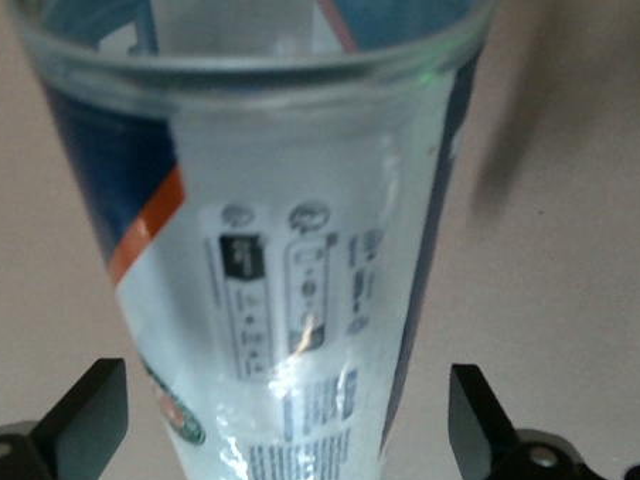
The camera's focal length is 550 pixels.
<question>Quick one: fingertip distance to the can seen at column 292, row 197?</question>
<answer>Right now, the can seen at column 292, row 197 is 4.3 in from the gripper tips.</answer>
